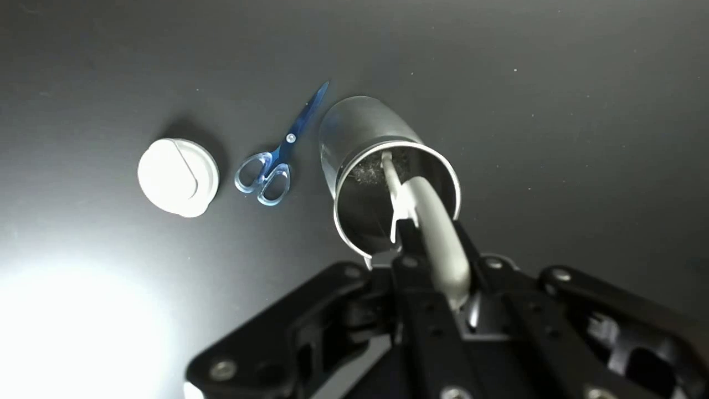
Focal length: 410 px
- What's the distance from my viewpoint to the brush seen at <440, 243>?
- about 14.1 centimetres
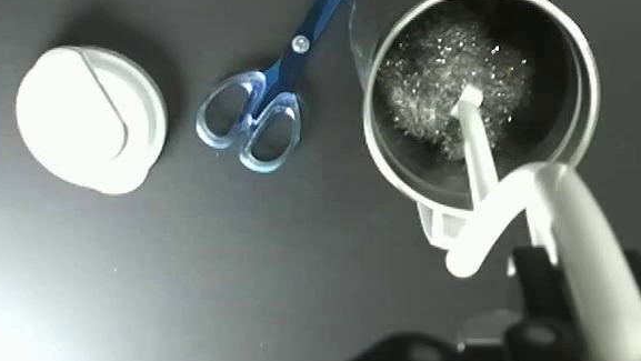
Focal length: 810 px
- What's the distance from my viewpoint to the brush seen at <583, 226>?
- about 15.2 centimetres
